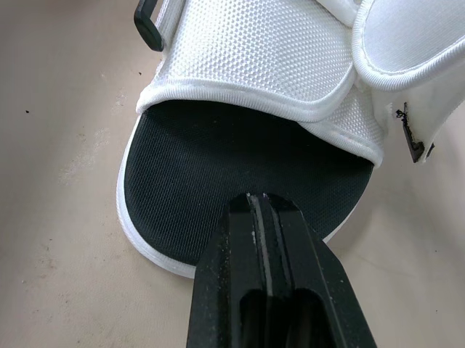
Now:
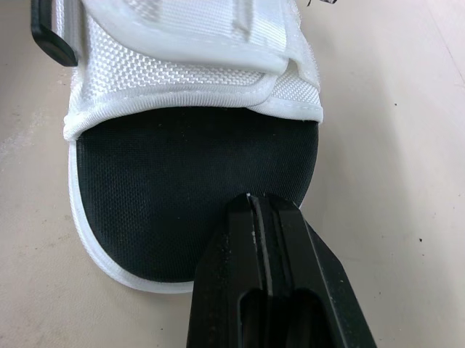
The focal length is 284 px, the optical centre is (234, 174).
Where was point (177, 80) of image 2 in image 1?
moved
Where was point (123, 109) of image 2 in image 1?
moved
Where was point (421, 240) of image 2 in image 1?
out of view
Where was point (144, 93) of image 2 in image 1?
moved
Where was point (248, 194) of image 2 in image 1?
on the gripper
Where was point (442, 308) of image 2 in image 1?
out of view
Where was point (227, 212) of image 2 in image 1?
on the gripper
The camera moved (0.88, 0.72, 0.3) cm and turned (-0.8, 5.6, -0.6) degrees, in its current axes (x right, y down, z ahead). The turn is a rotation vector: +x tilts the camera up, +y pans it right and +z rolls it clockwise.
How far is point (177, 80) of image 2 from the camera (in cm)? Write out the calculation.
In image 1: it moved, so can't triangulate
Depth ≈ 8.0 cm
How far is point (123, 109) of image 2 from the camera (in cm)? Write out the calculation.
In image 1: it moved, so can't triangulate
Depth ≈ 7.9 cm
